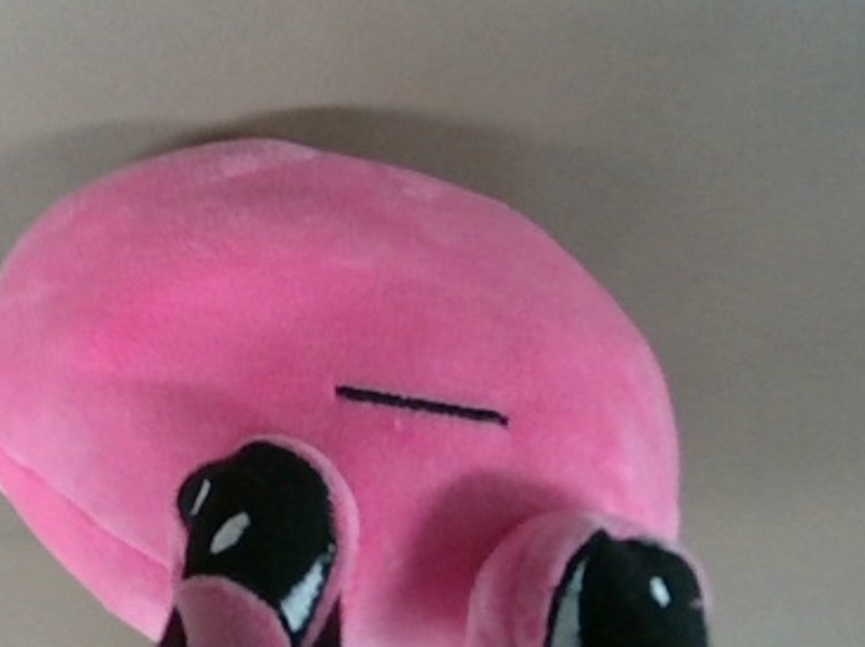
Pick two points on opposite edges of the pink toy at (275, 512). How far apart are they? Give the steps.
Physical span: about 13.7 cm
Endpoints: (57, 556), (674, 434)
Span in the image = sqrt((674 - 57)^2 + (556 - 434)^2) = 629 px
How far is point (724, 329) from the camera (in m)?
0.328
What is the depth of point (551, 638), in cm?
15.0
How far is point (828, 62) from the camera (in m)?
0.287
